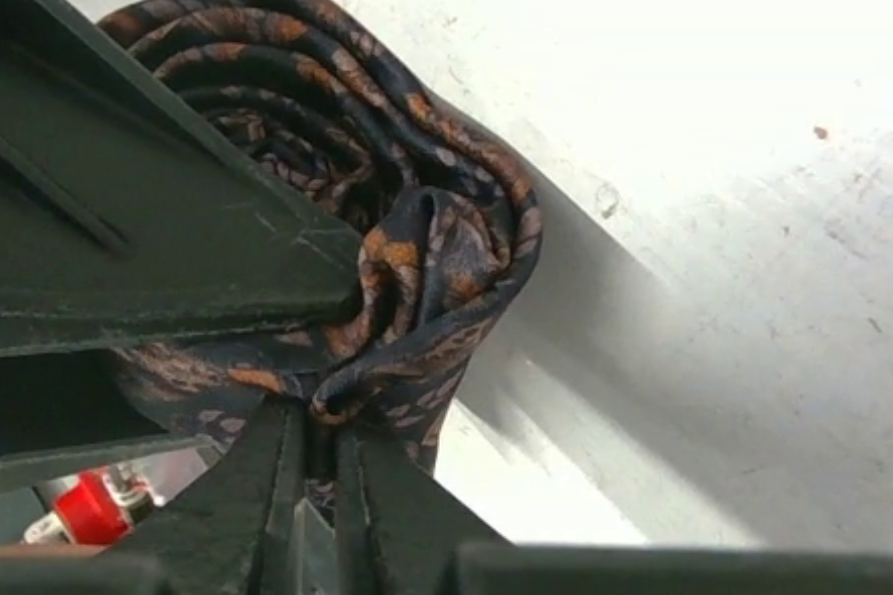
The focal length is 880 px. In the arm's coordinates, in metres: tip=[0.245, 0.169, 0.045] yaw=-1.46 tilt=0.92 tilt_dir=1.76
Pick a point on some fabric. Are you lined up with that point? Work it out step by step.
Fabric: pixel (250, 43)
Spot straight below the gripper: (463, 314)
Error right in the image ≈ -0.048 m
Error up in the image ≈ 0.036 m
Image right, in the arm's axes = (cos(yaw), sin(yaw)) = (cos(-1.46), sin(-1.46)) = (0.111, -0.994)
Image up, in the arm's axes = (-sin(yaw), cos(yaw)) = (0.994, 0.111)
Move = error right × image right + error up × image up = -0.048 × (0.111, -0.994) + 0.036 × (0.994, 0.111) = (0.030, 0.052) m
New position = tip + move = (0.245, 0.169) + (0.030, 0.052) = (0.275, 0.221) m
Length of the move = √(0.030² + 0.052²) = 0.060 m
Lined up (within 0.02 m)? 0.060 ≥ 0.02, so no
